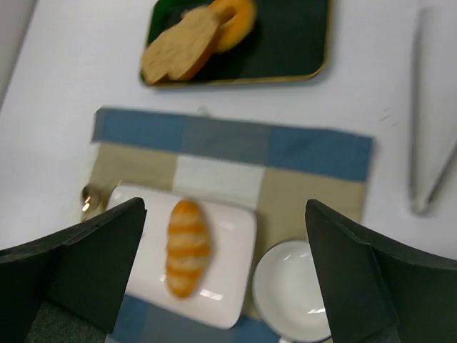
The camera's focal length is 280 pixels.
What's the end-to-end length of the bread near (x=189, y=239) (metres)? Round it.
Approx. 0.13 metres.

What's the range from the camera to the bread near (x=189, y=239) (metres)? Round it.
Approx. 0.38 metres.

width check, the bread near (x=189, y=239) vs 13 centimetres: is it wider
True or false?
False.

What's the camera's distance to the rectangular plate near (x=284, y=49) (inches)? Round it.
Approx. 17 inches.

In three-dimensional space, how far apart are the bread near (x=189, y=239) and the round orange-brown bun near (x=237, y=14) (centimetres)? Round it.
Approx. 34 centimetres.

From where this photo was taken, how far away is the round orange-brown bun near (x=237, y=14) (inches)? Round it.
Approx. 17 inches.

